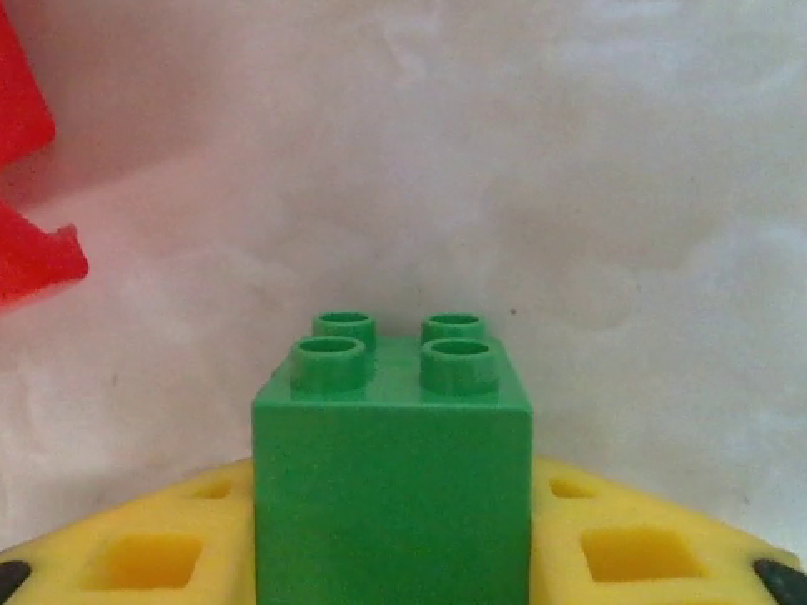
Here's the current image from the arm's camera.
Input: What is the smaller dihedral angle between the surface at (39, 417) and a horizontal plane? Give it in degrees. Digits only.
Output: 0
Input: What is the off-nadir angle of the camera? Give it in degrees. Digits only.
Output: 11
